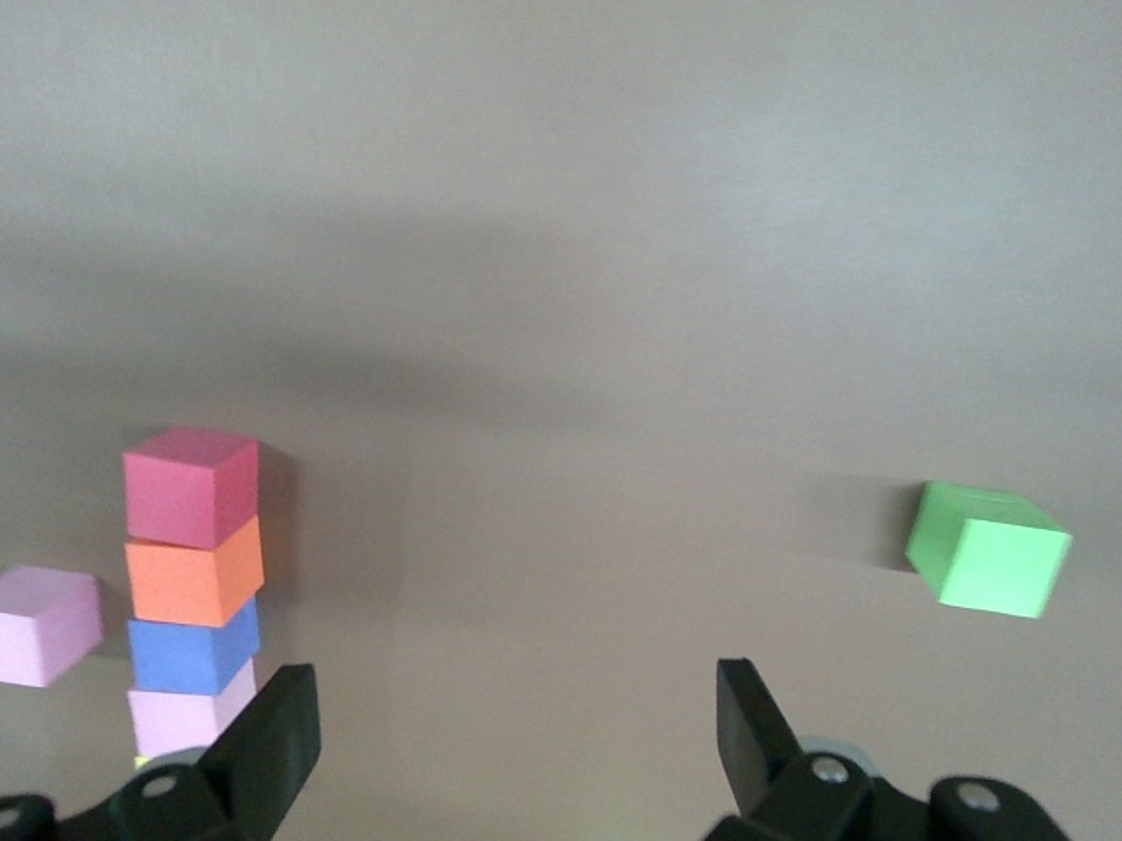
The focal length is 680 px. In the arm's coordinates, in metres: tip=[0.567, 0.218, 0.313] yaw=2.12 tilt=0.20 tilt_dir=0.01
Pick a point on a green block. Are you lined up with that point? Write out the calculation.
Green block: at (987, 551)
Where the gripper would land: (591, 383)
Offset right in the picture ≈ 0.245 m
Offset up in the picture ≈ -0.089 m
Picture right, in the arm's axes = (cos(yaw), sin(yaw)) = (cos(2.12), sin(2.12)) = (-0.522, 0.853)
Picture up, in the arm's axes = (-sin(yaw), cos(yaw)) = (-0.853, -0.522)
Move = offset right · picture right + offset up · picture up = 0.245 · (-0.522, 0.853) + (-0.089) · (-0.853, -0.522) = (-0.052, 0.255) m
Target = tip + move = (0.567, 0.218) + (-0.052, 0.255) = (0.515, 0.473) m
Length of the move = √((-0.052)² + 0.255²) = 0.260 m
Lined up (within 0.02 m)? 0.260 ≥ 0.02, so no
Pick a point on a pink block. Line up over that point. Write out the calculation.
Pink block: at (188, 477)
Where the gripper would land: (591, 383)
Offset right in the picture ≈ -0.258 m
Offset up in the picture ≈ -0.051 m
Picture right, in the arm's axes = (cos(yaw), sin(yaw)) = (cos(2.12), sin(2.12)) = (-0.522, 0.853)
Picture up, in the arm's axes = (-sin(yaw), cos(yaw)) = (-0.853, -0.522)
Move = offset right · picture right + offset up · picture up = -0.258 · (-0.522, 0.853) + (-0.051) · (-0.853, -0.522) = (0.178, -0.193) m
Target = tip + move = (0.567, 0.218) + (0.178, -0.193) = (0.745, 0.025) m
Length of the move = √(0.178² + (-0.193)²) = 0.263 m
Lined up before the move (within 0.02 m)? 0.263 ≥ 0.02, so no
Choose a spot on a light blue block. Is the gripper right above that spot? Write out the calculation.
Light blue block: at (177, 657)
Where the gripper would land: (591, 383)
Offset right in the picture ≈ -0.290 m
Offset up in the picture ≈ -0.188 m
Picture right, in the arm's axes = (cos(yaw), sin(yaw)) = (cos(2.12), sin(2.12)) = (-0.522, 0.853)
Picture up, in the arm's axes = (-sin(yaw), cos(yaw)) = (-0.853, -0.522)
Move = offset right · picture right + offset up · picture up = -0.290 · (-0.522, 0.853) + (-0.188) · (-0.853, -0.522) = (0.312, -0.149) m
Target = tip + move = (0.567, 0.218) + (0.312, -0.149) = (0.879, 0.069) m
Length of the move = √(0.312² + (-0.149)²) = 0.346 m
Lined up (within 0.02 m)? 0.346 ≥ 0.02, so no
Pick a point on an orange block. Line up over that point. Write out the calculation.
Orange block: at (184, 586)
Where the gripper would land: (591, 383)
Offset right in the picture ≈ -0.271 m
Offset up in the picture ≈ -0.129 m
Picture right, in the arm's axes = (cos(yaw), sin(yaw)) = (cos(2.12), sin(2.12)) = (-0.522, 0.853)
Picture up, in the arm's axes = (-sin(yaw), cos(yaw)) = (-0.853, -0.522)
Move = offset right · picture right + offset up · picture up = -0.271 · (-0.522, 0.853) + (-0.129) · (-0.853, -0.522) = (0.251, -0.164) m
Target = tip + move = (0.567, 0.218) + (0.251, -0.164) = (0.818, 0.054) m
Length of the move = √(0.251² + (-0.164)²) = 0.300 m
Lined up before the move (within 0.02 m)? 0.300 ≥ 0.02, so no
